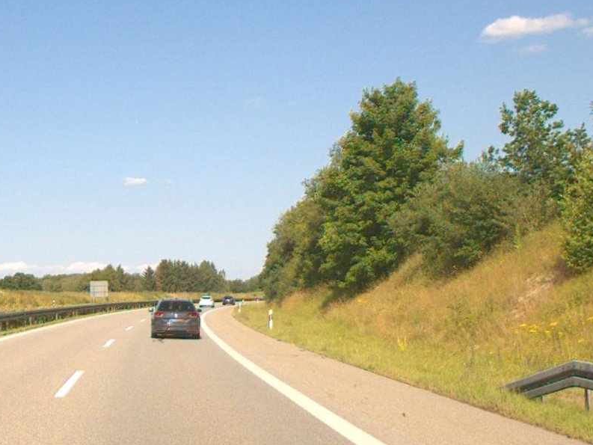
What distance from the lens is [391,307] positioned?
49.9m

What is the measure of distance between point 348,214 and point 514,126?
50.3 feet

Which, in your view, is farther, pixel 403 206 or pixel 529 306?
pixel 403 206

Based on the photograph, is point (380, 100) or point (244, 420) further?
point (380, 100)

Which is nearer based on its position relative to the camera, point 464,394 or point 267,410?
point 267,410

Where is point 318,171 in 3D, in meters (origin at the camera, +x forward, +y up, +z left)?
(78.22, 3.07, -1.38)

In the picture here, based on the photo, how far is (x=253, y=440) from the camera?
12806 millimetres

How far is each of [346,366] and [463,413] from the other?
1036 centimetres

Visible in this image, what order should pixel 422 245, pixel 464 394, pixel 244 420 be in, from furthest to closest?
1. pixel 422 245
2. pixel 464 394
3. pixel 244 420

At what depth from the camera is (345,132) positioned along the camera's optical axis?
216 ft

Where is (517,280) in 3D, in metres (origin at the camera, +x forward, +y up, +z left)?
(38.53, -1.76, -6.79)

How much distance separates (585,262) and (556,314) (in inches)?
115

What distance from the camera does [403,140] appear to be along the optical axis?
64.0m

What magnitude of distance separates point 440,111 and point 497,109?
16.9m

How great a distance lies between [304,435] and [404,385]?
8.17 metres

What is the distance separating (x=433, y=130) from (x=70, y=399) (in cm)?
4951

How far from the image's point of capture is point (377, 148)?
2539 inches

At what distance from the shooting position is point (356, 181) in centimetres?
6462

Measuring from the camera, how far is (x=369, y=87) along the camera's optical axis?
2569 inches

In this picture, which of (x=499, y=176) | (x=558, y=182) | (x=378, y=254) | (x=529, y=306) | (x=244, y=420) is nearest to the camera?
(x=244, y=420)

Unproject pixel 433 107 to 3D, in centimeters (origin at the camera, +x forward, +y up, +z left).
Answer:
(6729, 592, -733)

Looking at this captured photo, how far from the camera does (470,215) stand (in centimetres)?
4766

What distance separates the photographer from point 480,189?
47.4 metres
